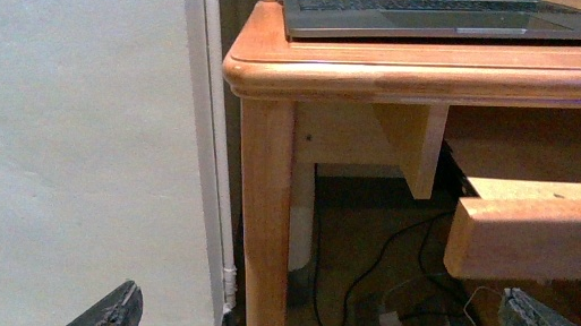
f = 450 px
The distance from the gripper fingertips to the desk leg at (x=267, y=268) is what? Use cm. No need to be exact. Number only.
Answer: 31
